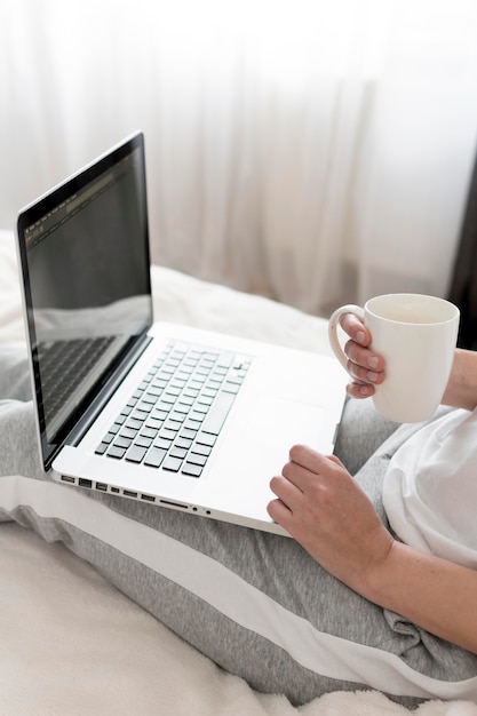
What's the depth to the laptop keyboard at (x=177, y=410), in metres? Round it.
about 1.22 m
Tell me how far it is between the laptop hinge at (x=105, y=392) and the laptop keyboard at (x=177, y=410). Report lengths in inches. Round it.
about 3 in
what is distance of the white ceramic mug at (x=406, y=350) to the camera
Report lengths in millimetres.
about 1040 mm
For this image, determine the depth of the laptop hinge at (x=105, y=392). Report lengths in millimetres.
about 1230 mm
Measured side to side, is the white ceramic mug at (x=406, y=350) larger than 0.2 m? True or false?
false
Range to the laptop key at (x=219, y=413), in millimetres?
about 1232 mm
